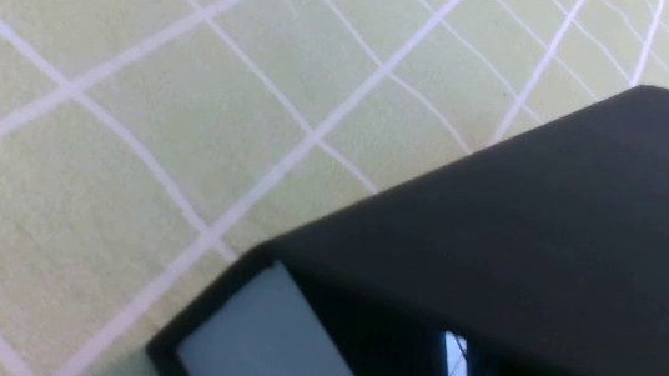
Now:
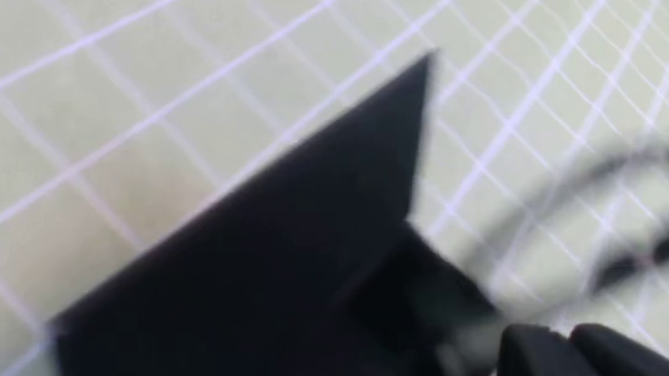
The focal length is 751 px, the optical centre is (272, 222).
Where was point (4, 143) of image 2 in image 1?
out of view
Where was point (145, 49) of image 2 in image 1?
out of view
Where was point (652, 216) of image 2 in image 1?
out of view
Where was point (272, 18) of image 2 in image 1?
out of view
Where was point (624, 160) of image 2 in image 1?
out of view
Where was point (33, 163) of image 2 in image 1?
out of view
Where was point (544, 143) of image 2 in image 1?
out of view
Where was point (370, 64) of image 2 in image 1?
out of view
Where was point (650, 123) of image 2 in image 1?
out of view
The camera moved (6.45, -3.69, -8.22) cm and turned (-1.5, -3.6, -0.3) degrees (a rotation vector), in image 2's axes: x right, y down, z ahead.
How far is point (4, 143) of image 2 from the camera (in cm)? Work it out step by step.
Same point in image 1: out of view, so can't triangulate
Depth by eye ≈ 25.3 cm
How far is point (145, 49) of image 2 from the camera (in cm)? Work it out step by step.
Same point in image 1: out of view, so can't triangulate
Depth by eye ≈ 30.5 cm
